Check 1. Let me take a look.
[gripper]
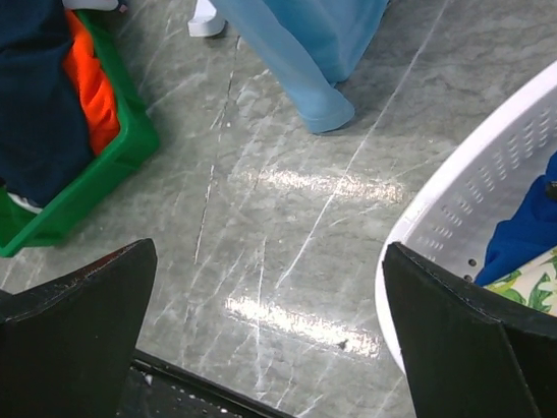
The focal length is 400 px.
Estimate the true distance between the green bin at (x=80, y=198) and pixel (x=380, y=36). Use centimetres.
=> 36.0 centimeters
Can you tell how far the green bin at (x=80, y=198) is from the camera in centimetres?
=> 45.3 centimeters
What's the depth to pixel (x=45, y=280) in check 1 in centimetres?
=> 52.4 centimeters
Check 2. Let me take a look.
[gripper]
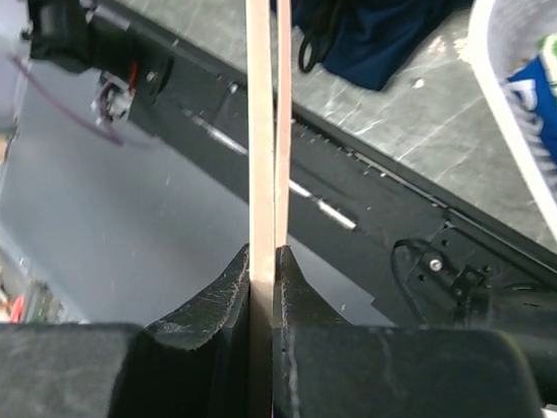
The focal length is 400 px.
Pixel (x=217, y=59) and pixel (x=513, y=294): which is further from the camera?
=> pixel (x=217, y=59)
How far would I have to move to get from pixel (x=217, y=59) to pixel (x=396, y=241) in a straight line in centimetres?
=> 31.8 centimeters
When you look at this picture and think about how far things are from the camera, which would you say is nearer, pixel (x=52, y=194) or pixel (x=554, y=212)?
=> pixel (x=554, y=212)
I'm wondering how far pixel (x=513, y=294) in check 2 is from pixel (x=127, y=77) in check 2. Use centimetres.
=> 56.0 centimeters
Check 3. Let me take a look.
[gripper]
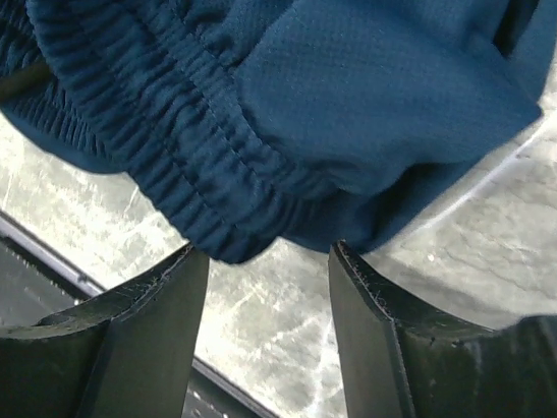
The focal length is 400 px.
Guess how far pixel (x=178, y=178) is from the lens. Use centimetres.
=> 11.6 centimeters
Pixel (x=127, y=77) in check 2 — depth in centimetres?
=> 58.7 centimeters
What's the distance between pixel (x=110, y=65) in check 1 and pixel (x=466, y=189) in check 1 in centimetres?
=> 38.5 centimeters
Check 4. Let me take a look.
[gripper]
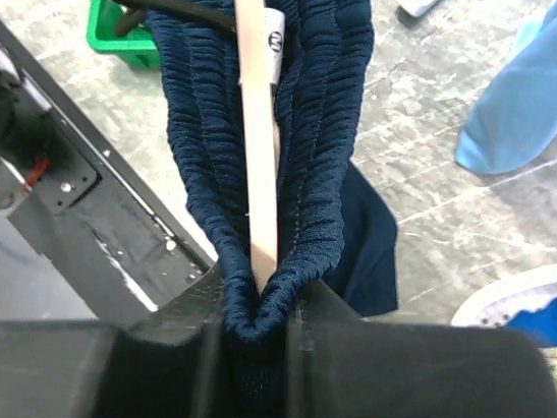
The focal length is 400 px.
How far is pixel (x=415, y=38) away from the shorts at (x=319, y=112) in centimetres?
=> 39.1 centimeters
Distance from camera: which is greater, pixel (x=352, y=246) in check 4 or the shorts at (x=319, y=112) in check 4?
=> pixel (x=352, y=246) in check 4
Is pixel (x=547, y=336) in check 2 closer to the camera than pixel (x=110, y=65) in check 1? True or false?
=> true
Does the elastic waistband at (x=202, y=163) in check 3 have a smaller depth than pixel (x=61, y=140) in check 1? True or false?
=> true
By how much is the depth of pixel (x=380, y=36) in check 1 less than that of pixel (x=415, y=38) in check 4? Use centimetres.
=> 9.8 centimeters
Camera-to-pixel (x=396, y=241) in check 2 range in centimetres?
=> 39.8 centimeters
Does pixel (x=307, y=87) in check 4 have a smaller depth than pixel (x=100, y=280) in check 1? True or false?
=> false
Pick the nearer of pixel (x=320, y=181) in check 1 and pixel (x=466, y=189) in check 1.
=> pixel (x=466, y=189) in check 1
